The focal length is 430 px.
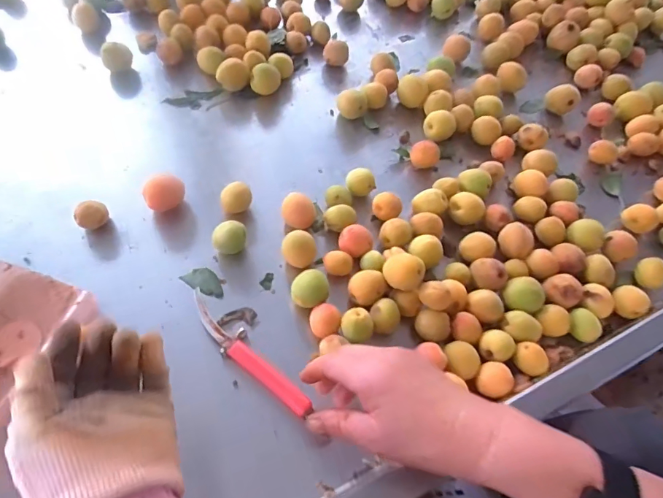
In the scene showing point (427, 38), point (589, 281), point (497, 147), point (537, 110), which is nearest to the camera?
point (589, 281)

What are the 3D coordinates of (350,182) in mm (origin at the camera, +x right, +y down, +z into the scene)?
(23, -83, 547)

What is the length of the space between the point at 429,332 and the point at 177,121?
43.5 centimetres

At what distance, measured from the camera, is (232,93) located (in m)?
0.619

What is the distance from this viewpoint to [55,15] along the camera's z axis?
711 mm

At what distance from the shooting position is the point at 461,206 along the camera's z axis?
53.4 cm

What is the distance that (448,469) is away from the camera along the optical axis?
28.0 cm

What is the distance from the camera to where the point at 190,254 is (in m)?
0.497

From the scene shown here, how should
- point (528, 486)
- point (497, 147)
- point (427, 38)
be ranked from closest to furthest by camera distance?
1. point (528, 486)
2. point (497, 147)
3. point (427, 38)

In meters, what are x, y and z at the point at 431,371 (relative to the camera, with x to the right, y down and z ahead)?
(0.071, 0.087, 0.318)

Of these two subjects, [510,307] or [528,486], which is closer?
[528,486]

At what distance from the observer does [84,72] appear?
631 millimetres

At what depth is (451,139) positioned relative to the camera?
0.645m

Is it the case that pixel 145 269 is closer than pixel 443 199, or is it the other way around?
pixel 145 269

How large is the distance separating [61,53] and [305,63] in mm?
396

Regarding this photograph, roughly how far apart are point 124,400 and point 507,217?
455 millimetres

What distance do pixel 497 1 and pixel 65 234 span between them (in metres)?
0.785

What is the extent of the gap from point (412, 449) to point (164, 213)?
1.218 ft

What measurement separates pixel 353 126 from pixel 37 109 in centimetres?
45.1

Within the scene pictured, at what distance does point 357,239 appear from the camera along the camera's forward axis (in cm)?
49.2

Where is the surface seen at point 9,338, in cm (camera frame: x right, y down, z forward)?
(-31.8, 8.8, 40.7)

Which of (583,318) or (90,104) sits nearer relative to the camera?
(583,318)

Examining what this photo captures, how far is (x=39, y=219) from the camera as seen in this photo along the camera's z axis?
1.603 ft
